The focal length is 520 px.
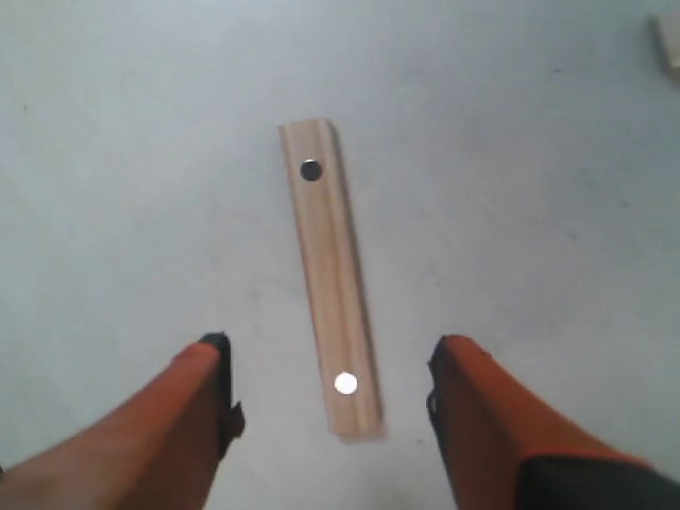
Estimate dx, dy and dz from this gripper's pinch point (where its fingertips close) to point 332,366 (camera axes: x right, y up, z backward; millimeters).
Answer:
(-2, -15, -66)

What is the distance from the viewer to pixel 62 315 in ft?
0.70

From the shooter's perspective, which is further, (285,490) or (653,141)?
(285,490)

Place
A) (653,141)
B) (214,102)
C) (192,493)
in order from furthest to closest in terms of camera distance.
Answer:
(214,102)
(653,141)
(192,493)

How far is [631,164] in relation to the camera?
171 mm

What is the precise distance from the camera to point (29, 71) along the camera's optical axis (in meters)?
0.21

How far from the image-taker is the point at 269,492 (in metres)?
0.20

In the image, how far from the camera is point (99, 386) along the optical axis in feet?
0.69

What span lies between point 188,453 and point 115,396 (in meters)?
0.14

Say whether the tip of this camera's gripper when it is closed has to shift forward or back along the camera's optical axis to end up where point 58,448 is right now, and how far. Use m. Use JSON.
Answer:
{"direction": "back", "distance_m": 0.049}

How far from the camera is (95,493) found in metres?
0.06

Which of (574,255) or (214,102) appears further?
(214,102)

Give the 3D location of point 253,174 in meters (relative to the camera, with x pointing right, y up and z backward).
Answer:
(-0.032, 0.022, -0.195)

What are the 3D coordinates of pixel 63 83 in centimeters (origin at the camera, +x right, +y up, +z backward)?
(-10.8, 5.9, -20.7)

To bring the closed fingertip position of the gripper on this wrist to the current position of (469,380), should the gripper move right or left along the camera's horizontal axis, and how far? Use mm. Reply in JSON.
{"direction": "right", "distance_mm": 24}

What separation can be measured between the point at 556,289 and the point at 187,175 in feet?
0.46

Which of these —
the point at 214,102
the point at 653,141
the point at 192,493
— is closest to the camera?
the point at 192,493

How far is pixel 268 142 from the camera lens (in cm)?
19.3

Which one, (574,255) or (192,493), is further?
(574,255)

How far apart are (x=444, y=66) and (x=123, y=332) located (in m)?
0.16

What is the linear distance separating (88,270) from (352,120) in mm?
120

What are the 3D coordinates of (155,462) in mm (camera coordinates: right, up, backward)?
(-25, -32, -73)

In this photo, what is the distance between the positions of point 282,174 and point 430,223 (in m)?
0.06

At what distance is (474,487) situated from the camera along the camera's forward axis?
0.10 m

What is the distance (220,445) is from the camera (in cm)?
10.9

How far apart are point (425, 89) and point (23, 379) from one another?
19.8cm

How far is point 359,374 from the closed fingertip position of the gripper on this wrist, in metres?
0.07
